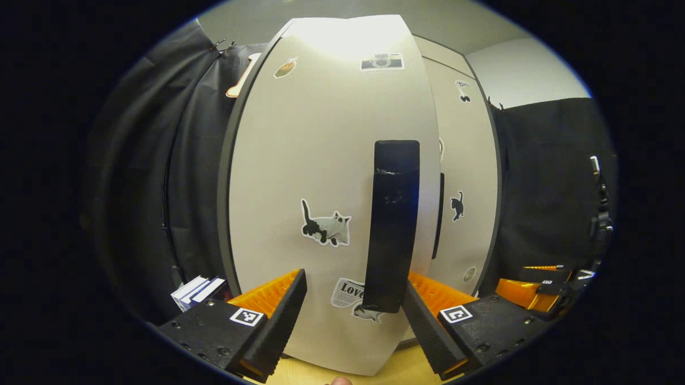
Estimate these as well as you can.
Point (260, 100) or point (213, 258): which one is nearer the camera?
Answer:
point (260, 100)
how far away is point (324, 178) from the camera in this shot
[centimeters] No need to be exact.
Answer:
15
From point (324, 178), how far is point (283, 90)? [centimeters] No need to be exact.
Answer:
13
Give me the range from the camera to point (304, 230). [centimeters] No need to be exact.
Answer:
15
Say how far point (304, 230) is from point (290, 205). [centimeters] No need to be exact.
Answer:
3
